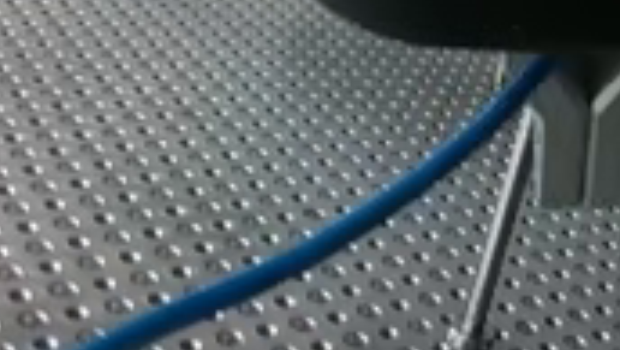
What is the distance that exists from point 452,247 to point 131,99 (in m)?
0.18

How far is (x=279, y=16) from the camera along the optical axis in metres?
0.69

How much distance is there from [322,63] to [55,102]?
0.543 ft

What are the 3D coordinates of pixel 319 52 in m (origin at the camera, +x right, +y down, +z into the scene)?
(0.005, -0.072, 0.653)

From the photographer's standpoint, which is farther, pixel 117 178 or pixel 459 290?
pixel 117 178

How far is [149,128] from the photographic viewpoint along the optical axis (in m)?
0.52

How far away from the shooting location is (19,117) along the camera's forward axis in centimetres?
51.1

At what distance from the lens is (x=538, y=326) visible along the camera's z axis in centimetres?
42.7

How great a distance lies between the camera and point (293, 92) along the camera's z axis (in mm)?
591

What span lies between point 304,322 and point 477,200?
0.464 feet

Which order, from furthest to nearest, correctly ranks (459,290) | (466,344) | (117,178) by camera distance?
(117,178)
(459,290)
(466,344)

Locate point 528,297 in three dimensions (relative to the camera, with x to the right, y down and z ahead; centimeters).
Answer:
(8.9, 5.1, 44.6)

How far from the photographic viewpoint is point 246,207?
1.551 feet

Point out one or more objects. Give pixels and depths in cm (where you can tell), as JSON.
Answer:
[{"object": "blue cable", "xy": [264, 279]}, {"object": "post", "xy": [495, 261], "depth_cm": 39.0}]

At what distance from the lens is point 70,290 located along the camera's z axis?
405mm

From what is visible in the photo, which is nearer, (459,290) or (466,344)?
(466,344)

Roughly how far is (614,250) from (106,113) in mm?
244

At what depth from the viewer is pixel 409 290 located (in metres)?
0.43
